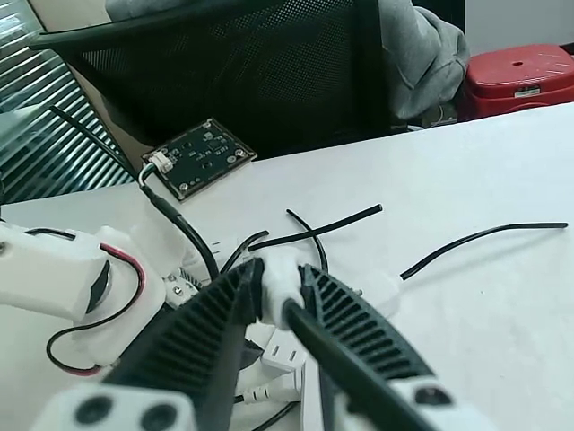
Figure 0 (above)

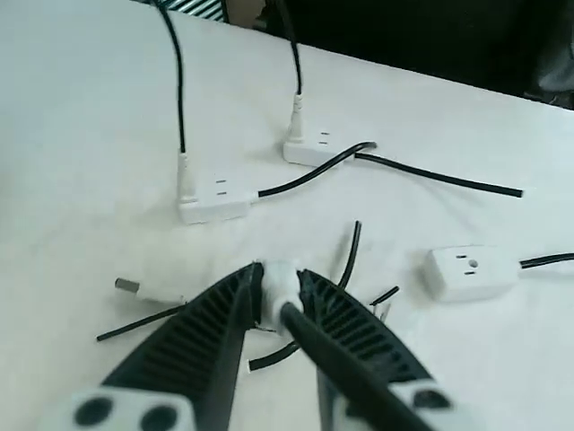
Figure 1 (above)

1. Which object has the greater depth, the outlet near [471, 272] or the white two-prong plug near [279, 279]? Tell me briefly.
Looks like the outlet.
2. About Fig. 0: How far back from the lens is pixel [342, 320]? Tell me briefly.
Roughly 3.9 inches.
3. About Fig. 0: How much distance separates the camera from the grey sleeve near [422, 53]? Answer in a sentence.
That's 21.3 inches.
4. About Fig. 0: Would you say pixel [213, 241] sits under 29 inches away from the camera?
yes
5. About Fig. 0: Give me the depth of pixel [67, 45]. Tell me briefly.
Roughly 19.6 inches from the viewpoint.
